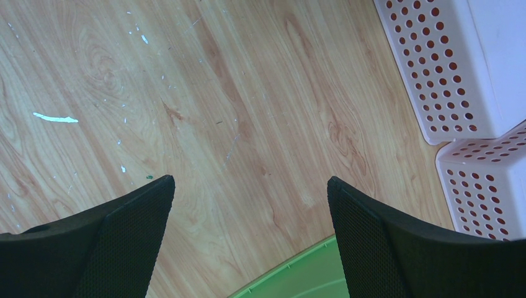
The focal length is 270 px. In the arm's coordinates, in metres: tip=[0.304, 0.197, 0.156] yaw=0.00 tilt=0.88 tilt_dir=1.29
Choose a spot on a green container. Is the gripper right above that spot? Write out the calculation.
Green container: pixel (307, 277)
Spot straight below the gripper: (214, 162)
Error right in the image ~ 0.110 m
Error up in the image ~ -0.140 m
Image right, in the arm's axes = (cos(yaw), sin(yaw)) = (cos(0.00), sin(0.00)) = (1.000, 0.000)
Image up, in the arm's axes = (-sin(yaw), cos(yaw)) = (0.000, 1.000)
Move = error right * image right + error up * image up = 0.110 * (1.000, 0.000) + (-0.140) * (0.000, 1.000) = (0.110, -0.140) m
Goal = tip + move = (0.304, 0.197) + (0.110, -0.140) = (0.414, 0.057) m
Length of the move = sqrt(0.110**2 + (-0.140)**2) = 0.178 m
Lined up (within 0.02 m)? 0.178 >= 0.02, so no
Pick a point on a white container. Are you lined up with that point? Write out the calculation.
White container: pixel (457, 38)
Spot straight below the gripper: (214, 162)
Error right in the image ~ 0.228 m
Error up in the image ~ 0.125 m
Image right, in the arm's axes = (cos(yaw), sin(yaw)) = (cos(0.00), sin(0.00)) = (1.000, 0.000)
Image up, in the arm's axes = (-sin(yaw), cos(yaw)) = (0.000, 1.000)
Move = error right * image right + error up * image up = 0.228 * (1.000, 0.000) + 0.125 * (0.000, 1.000) = (0.228, 0.125) m
Goal = tip + move = (0.304, 0.197) + (0.228, 0.125) = (0.532, 0.322) m
Length of the move = sqrt(0.228**2 + 0.125**2) = 0.260 m
Lined up (within 0.02 m)? 0.260 >= 0.02, so no
